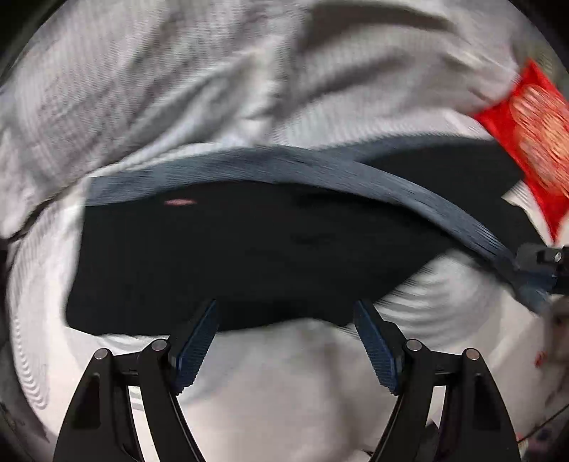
- depth reading for the point at (308, 145): 29.3 cm
- distance camera to the rumpled white sheet at (178, 89): 20.9 cm
- the rumpled white sheet at (178, 89)–the point at (453, 115) distance: 56.9 cm
- the blue-grey ribbed waistband at (320, 167) z-depth: 23.6 cm
